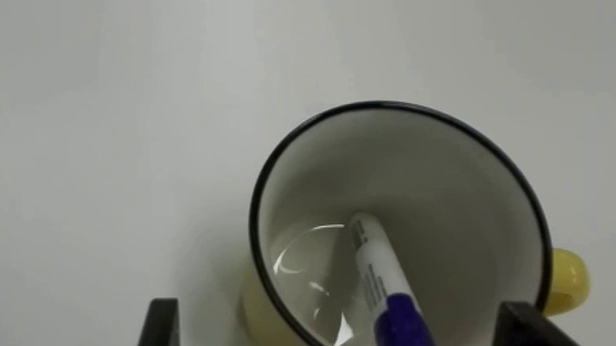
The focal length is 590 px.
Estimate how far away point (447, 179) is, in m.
0.211
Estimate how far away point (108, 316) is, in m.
0.256
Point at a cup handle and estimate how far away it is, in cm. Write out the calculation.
Location: (568, 287)
Opposite edges: (565, 312), (573, 253)
Size in pixels = sqrt((573 - 565)^2 + (312 - 253)^2) = 60 px
Actual size: about 2.1 cm
Distance = focal length * actual size / size in pixels = 590 * 2.1 / 60 = 20.6 cm
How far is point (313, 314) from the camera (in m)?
0.255
